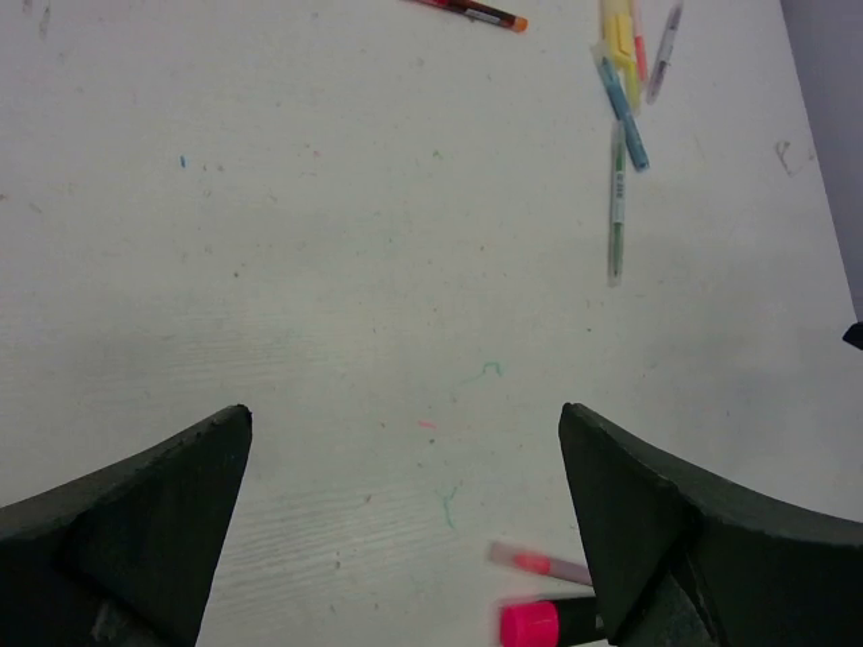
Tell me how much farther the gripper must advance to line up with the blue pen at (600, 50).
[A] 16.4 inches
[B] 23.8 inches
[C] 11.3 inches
A

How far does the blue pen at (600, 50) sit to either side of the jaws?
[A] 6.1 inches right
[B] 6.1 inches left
A

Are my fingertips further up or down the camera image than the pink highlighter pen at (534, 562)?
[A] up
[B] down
A

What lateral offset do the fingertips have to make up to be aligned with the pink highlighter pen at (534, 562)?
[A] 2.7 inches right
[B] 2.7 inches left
A

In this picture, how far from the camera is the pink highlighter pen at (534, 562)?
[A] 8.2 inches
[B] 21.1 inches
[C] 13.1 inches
C

